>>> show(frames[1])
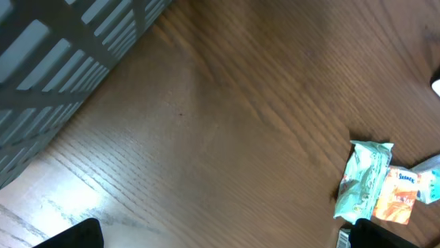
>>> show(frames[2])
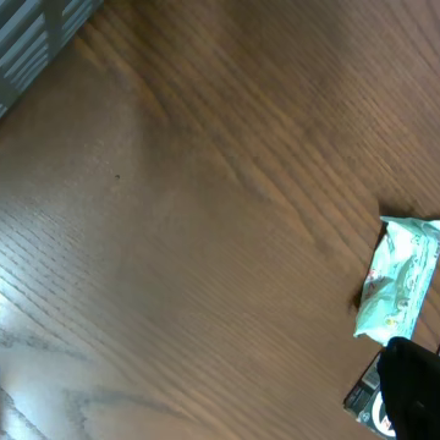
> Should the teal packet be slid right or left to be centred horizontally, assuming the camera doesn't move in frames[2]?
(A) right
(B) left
B
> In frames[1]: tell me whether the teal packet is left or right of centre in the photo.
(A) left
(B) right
B
